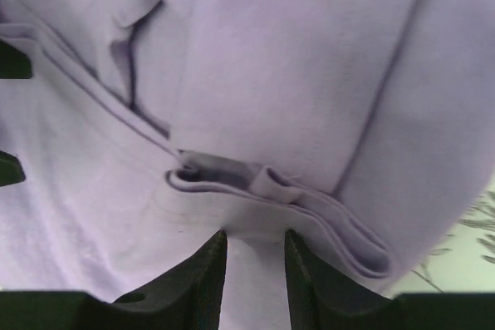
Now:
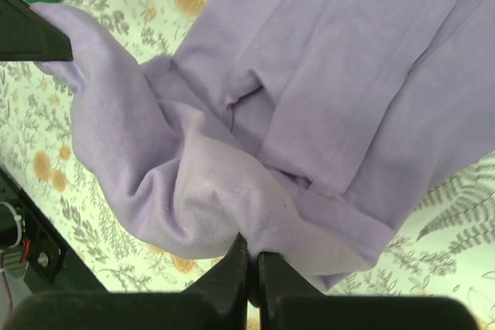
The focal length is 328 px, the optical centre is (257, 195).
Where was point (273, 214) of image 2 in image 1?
moved
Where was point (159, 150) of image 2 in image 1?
out of view
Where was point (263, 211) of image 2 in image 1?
moved
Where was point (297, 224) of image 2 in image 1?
moved
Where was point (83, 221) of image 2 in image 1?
out of view
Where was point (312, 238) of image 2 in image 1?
moved
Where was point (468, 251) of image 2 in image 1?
out of view
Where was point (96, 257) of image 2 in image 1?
out of view
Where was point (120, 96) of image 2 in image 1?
out of view
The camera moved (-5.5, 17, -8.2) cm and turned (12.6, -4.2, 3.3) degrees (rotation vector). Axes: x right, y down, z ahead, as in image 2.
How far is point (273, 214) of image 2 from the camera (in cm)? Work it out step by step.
Same point in image 1: it moved, so can't triangulate
Estimated depth ~ 12.6 cm
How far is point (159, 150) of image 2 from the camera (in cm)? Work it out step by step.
Same point in image 1: out of view, so can't triangulate
Estimated depth ~ 18.4 cm
